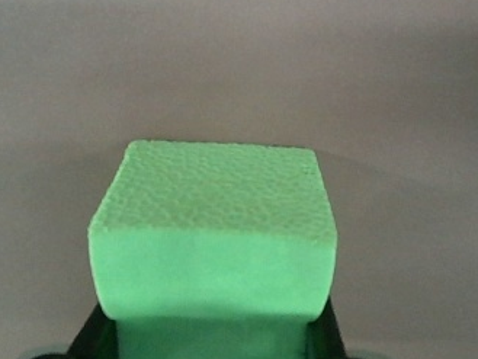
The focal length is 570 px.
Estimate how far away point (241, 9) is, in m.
0.165
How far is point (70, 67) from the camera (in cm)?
17.1
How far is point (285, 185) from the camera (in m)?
0.156
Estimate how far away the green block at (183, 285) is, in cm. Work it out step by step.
Actual size ≈ 5.6 cm
Edge pixels: (96, 282), (329, 292)
Size in pixels = √((329 - 96)² + (292 - 282)²) = 233 px
Depth = focal length × actual size / size in pixels = 570 × 5.6 / 233 = 13.7 cm
